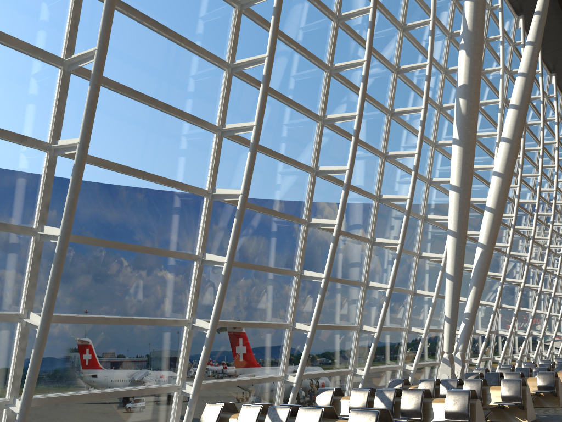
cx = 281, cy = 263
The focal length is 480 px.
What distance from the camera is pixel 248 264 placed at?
9143mm

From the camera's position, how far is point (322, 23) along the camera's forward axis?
401 inches

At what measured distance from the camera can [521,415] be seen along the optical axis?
9996mm

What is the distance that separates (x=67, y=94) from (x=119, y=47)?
1093 millimetres

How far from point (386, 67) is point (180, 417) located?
31.5 feet

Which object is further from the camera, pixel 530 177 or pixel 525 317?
pixel 525 317

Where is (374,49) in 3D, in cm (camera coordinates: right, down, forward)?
(223, -511, 1159)

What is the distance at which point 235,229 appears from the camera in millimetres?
7758

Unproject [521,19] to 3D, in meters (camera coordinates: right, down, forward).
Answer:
(9.19, -9.33, 18.51)

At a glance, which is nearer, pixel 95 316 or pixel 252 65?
pixel 95 316

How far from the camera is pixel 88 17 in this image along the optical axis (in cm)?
655

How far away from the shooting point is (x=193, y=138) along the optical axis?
8023mm

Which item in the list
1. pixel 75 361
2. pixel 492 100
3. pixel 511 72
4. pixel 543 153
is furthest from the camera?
pixel 543 153

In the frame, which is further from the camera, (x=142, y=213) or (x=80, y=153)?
(x=142, y=213)

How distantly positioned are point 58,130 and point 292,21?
5382 mm

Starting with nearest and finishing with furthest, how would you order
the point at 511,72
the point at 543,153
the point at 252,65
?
the point at 252,65 → the point at 511,72 → the point at 543,153

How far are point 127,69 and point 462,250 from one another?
358 inches

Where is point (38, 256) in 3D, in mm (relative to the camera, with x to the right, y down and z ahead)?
(-3150, -94, 6290)

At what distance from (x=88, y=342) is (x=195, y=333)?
194cm

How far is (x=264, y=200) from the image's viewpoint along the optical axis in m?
9.41

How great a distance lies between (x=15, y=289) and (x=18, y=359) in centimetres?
90

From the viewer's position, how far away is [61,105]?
20.8ft

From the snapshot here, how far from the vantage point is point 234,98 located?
28.2 ft
